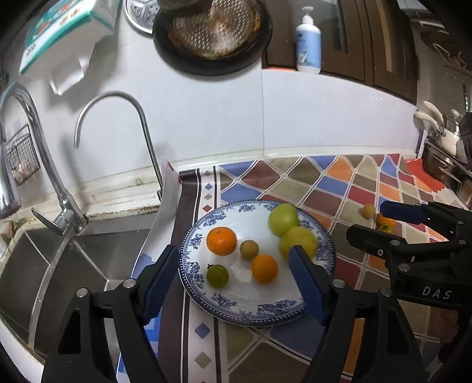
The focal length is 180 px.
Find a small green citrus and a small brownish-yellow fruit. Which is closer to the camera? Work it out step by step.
Small green citrus: at (218, 275), depth ≈ 20.1 cm
Small brownish-yellow fruit: at (249, 249), depth ≈ 23.3 cm
Comparison: 20.1 < 23.3
Answer: small green citrus
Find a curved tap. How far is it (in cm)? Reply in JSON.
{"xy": [144, 123], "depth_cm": 25.0}
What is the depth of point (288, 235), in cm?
21.6
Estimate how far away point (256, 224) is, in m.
0.293
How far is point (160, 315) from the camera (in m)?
0.184
